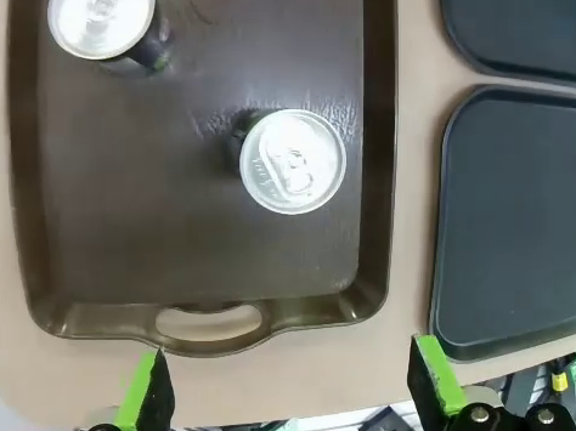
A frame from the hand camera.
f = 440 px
| viewer distance to pixel (24, 420) | 354 mm |
| pixel (368, 156) depth estimate | 340 mm |
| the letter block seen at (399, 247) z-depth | not found |
| 3D dist the cans seen at (293, 162) to pixel (186, 157) | 133 mm |
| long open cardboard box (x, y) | not in frame |
